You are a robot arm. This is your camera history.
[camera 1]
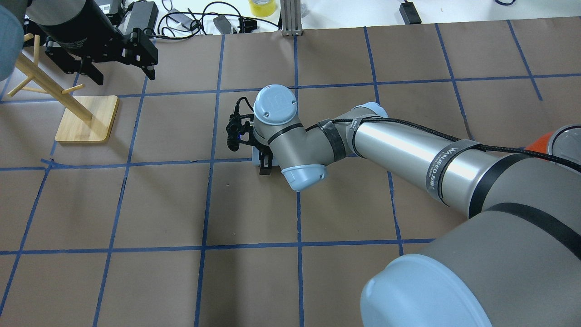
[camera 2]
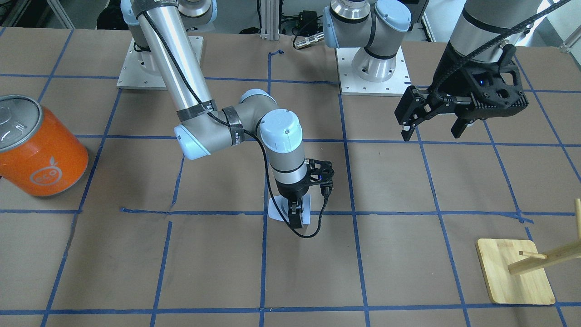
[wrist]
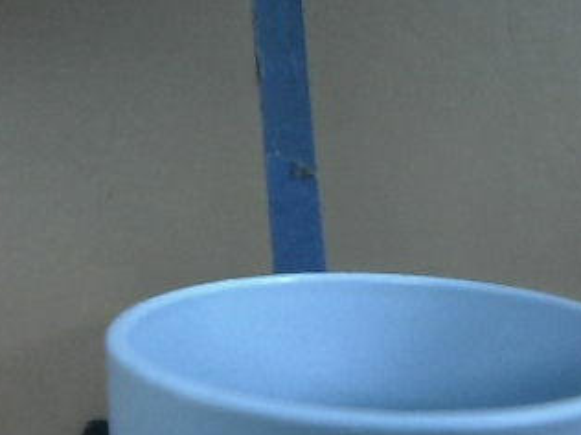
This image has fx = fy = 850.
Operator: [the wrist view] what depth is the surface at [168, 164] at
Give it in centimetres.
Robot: 16.4
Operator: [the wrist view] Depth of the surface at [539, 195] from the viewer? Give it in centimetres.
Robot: 17.3
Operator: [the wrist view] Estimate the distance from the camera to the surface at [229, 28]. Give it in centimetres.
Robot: 16.5
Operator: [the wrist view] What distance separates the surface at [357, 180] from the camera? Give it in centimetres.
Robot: 16.9
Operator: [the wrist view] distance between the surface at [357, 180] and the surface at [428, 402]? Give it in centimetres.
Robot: 4.4
